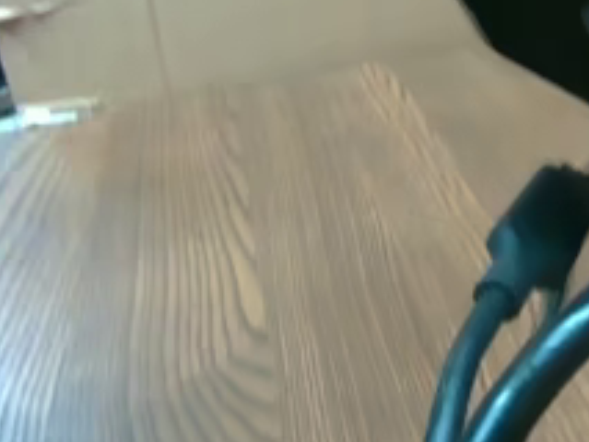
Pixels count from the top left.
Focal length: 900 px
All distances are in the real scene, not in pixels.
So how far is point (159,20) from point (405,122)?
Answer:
about 28.9cm
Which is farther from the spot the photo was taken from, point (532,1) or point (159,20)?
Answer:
point (159,20)
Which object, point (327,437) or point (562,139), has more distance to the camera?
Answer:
point (562,139)
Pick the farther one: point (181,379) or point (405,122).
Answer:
point (405,122)
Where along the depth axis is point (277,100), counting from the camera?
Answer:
about 89.5cm
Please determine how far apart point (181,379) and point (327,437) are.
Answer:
about 10.5cm
